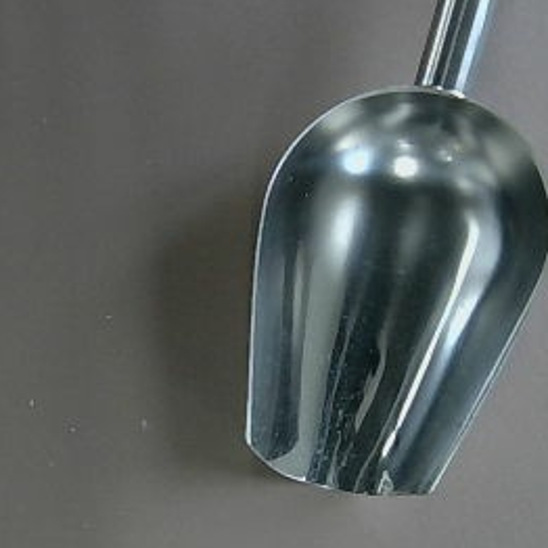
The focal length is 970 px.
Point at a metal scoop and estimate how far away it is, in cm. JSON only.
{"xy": [404, 233], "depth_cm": 34.4}
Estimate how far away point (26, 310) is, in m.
0.367
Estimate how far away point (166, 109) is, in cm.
36.4
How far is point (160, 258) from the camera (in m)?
0.366
